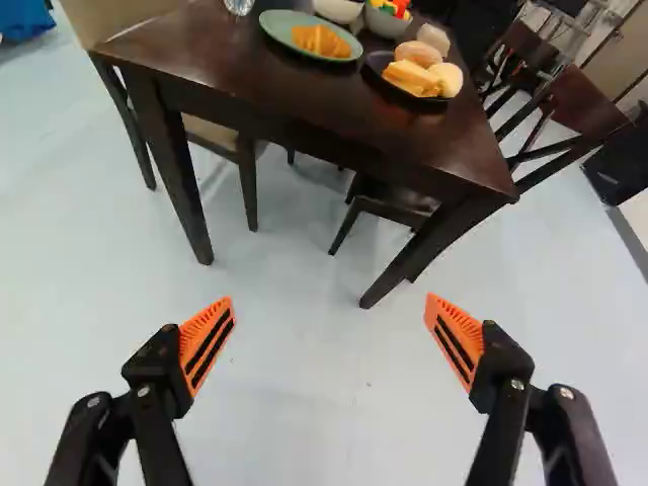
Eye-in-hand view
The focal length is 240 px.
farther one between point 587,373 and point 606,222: point 606,222
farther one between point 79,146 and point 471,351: point 79,146
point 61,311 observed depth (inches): 30
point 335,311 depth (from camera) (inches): 39
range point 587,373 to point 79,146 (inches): 105
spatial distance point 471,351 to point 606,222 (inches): 116
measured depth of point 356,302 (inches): 41
